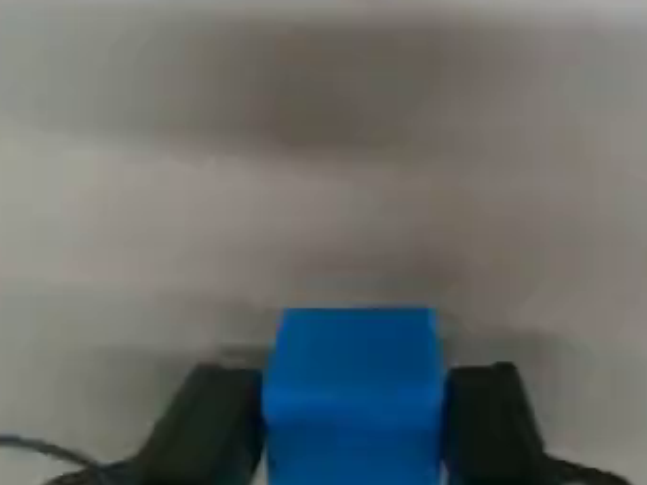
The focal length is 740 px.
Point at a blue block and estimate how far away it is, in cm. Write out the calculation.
Location: (352, 385)
Edge pixels: (267, 424), (440, 424)
Apparent size = 440 − 267 = 173 px
Real size ≈ 3.1 cm
Depth = focal length × real size ÷ apparent size = 740 × 3.1 ÷ 173 = 13.3 cm
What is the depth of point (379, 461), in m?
0.14
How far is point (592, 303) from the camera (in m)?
0.17
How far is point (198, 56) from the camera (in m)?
0.15
